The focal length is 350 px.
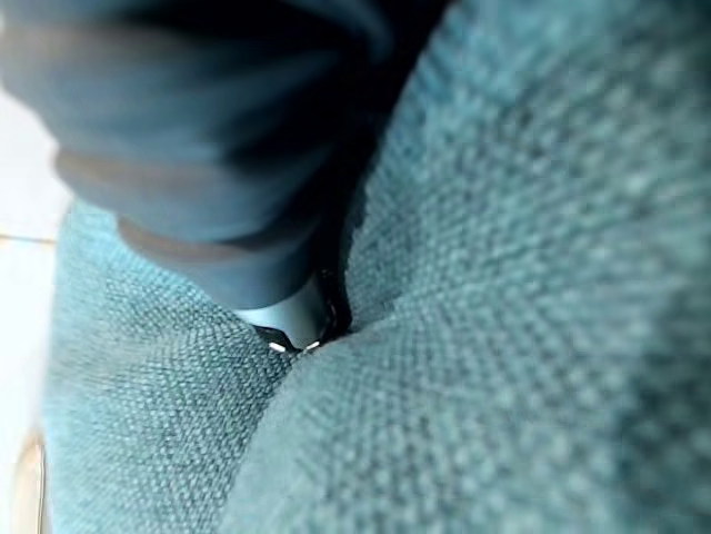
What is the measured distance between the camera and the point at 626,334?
0.06 meters

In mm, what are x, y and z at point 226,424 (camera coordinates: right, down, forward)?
(-28, 35, 89)

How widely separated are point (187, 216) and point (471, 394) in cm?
6.9

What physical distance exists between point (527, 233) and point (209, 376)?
0.08 m

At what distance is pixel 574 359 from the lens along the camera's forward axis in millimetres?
65

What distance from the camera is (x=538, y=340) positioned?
7.2 cm

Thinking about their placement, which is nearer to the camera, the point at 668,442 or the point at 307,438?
the point at 668,442

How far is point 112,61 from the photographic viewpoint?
0.04 metres

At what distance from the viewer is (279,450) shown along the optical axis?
0.08 meters

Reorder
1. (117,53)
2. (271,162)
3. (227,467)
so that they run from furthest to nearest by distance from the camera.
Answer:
(227,467) > (271,162) > (117,53)

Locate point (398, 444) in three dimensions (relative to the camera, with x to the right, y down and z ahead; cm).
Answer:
(1.4, 3.8, 8.3)

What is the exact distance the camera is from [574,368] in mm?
65

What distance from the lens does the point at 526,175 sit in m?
0.07

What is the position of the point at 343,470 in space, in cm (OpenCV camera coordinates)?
(0.1, 4.7, 8.8)

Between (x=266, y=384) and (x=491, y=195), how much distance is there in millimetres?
73

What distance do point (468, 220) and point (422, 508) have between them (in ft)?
0.22

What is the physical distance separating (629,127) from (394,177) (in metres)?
0.04

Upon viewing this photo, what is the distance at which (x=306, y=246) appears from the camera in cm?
8.4

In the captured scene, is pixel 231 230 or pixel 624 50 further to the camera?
pixel 231 230

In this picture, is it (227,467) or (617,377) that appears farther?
(227,467)

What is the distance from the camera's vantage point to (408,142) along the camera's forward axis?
6.9cm

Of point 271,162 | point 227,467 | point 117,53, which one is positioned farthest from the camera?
point 227,467
